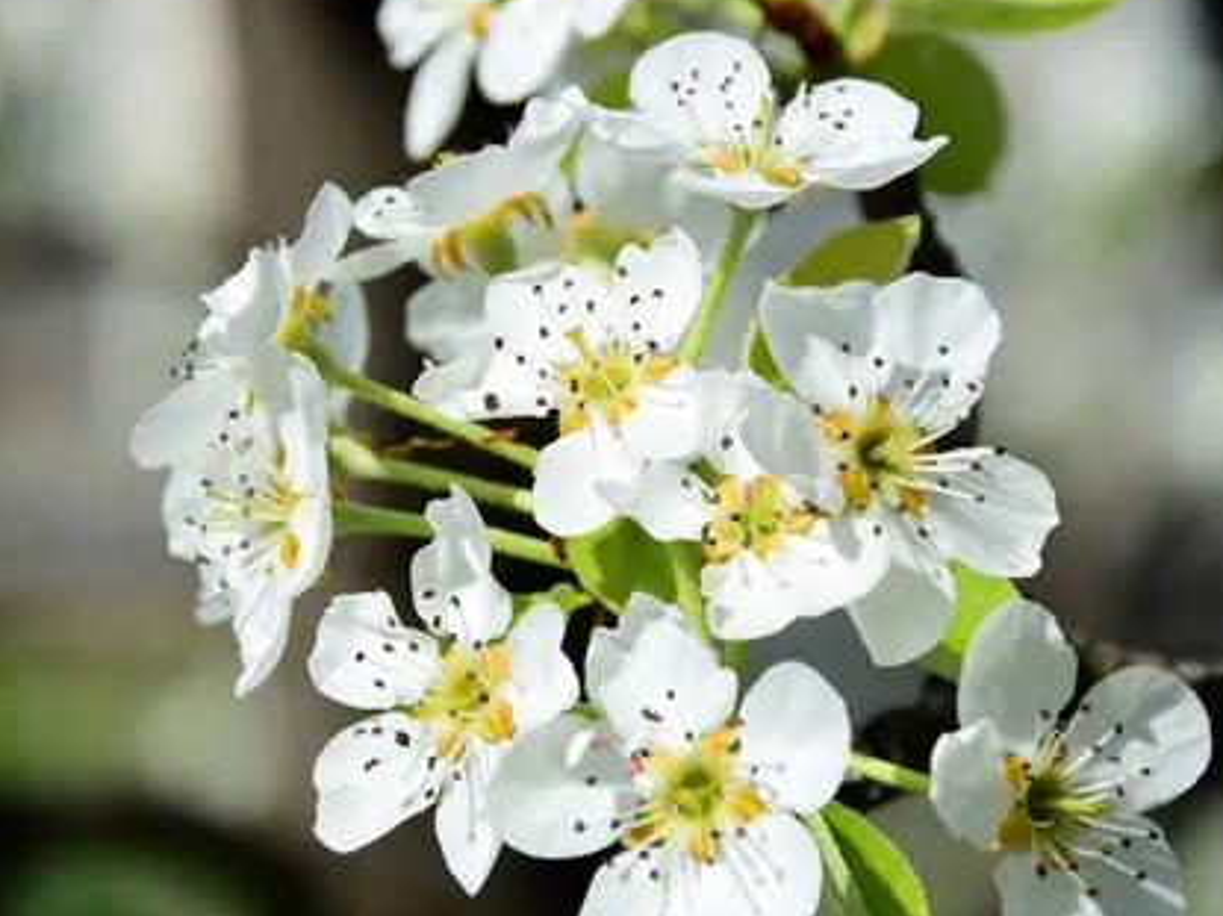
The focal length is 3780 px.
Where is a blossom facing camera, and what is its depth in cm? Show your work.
Position in the image: (434, 696)
Opposite edges: (381, 837), (481, 516)
Span in pixels = √((481 - 381)² + (837 - 516)²) = 336 px
True span ≈ 2.8 cm
Distance from the camera = focal length · true span / span in pixels = 3780 · 2.8 / 336 = 31.5 cm
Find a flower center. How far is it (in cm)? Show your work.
Position in the image: (694, 796)
Opposite edges: (626, 846), (738, 740)
Span in pixels = √((738 - 626)² + (846 - 740)²) = 154 px
True span ≈ 1.3 cm
Distance from the camera = focal length · true span / span in pixels = 3780 · 1.3 / 154 = 31.9 cm
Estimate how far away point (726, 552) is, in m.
0.301
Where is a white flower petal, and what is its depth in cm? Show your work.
Position in the image: (458, 575)
Opposite edges: (455, 484), (472, 646)
Span in pixels = √((472 - 455)² + (646 - 484)²) = 163 px
True span ≈ 1.3 cm
Distance from the camera = focal length · true span / span in pixels = 3780 · 1.3 / 163 = 30.1 cm
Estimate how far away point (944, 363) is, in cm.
31.7
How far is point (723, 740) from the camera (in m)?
0.305
